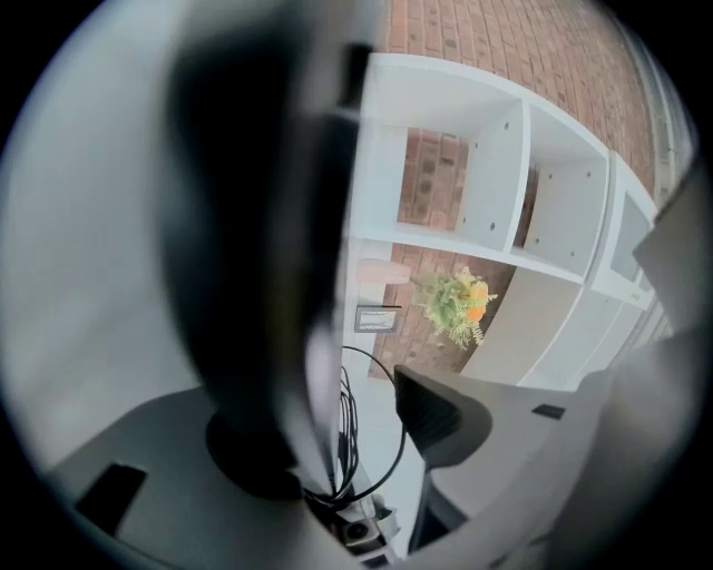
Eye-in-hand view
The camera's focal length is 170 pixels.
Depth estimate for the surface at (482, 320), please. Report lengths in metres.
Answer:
0.583 m
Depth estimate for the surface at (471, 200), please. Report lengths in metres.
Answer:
0.308 m
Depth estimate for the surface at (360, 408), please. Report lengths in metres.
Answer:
0.598 m
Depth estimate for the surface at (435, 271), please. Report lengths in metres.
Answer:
0.542 m
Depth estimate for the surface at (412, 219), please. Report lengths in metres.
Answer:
0.492 m
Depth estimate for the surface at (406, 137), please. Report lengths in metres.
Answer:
0.334 m
